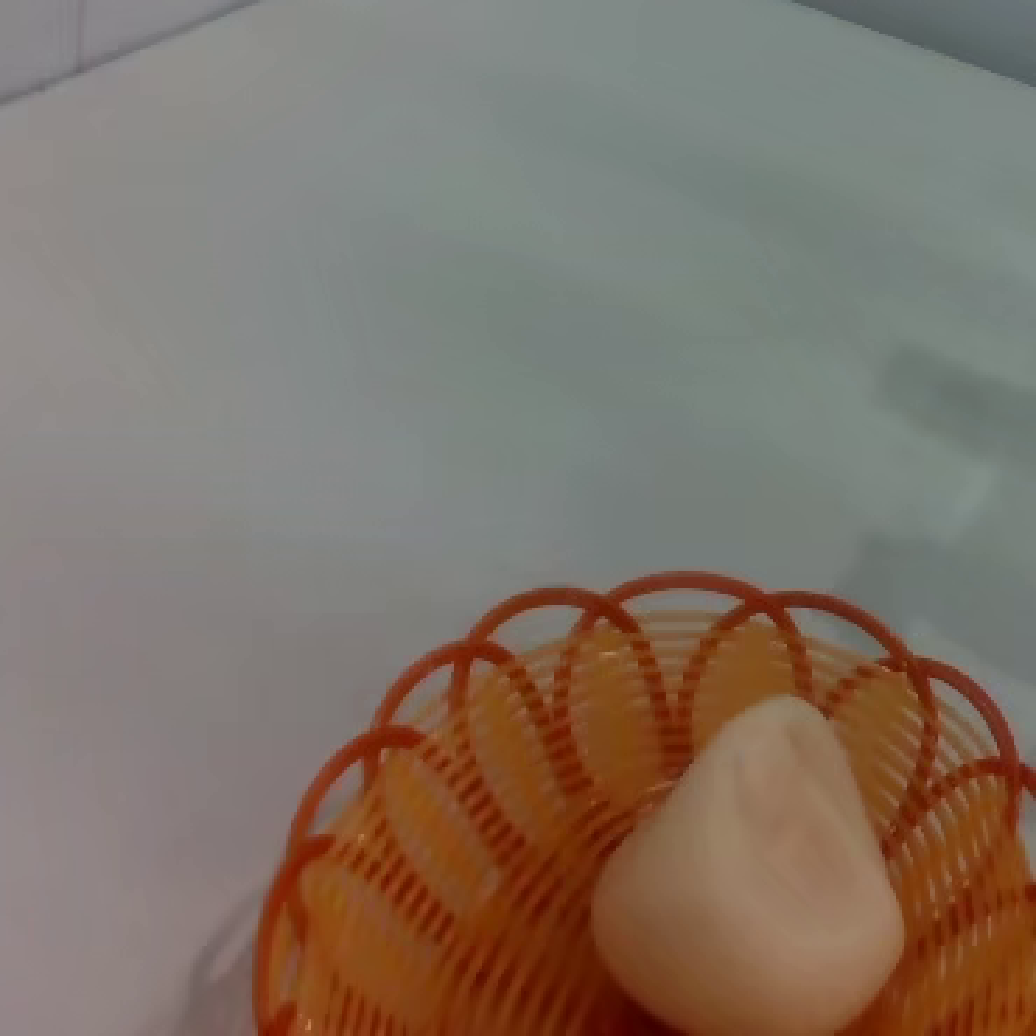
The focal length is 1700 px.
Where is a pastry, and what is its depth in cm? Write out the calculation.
Location: (746, 883)
Endpoints: (664, 802), (881, 988)
Size in pixels = √((881 − 664)² + (988 − 802)²) = 286 px
Real size ≈ 5.0 cm
Depth = focal length × real size / size in pixels = 1700 × 5.0 / 286 = 29.7 cm
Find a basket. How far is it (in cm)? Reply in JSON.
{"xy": [413, 816], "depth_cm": 30.6}
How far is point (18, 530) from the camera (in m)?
0.40
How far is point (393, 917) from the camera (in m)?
0.30
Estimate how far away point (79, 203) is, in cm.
52.8
